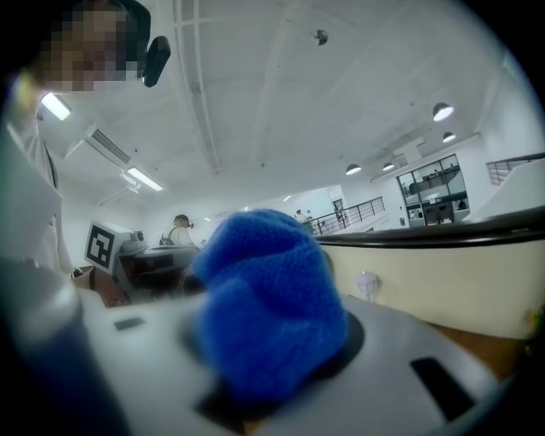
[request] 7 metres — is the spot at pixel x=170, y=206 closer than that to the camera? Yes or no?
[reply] Yes.
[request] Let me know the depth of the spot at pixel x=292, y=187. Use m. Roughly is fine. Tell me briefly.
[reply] Looks like 4.2 metres.
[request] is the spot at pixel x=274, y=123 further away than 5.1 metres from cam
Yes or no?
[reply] No.
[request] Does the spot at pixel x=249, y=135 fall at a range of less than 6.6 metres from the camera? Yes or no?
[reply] Yes.
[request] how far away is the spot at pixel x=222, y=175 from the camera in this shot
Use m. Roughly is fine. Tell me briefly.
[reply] About 3.7 metres from the camera.
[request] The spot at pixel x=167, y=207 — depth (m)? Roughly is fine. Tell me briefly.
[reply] Estimated at 3.4 metres.
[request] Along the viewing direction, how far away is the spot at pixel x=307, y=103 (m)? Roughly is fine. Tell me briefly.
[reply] 2.2 metres from the camera.
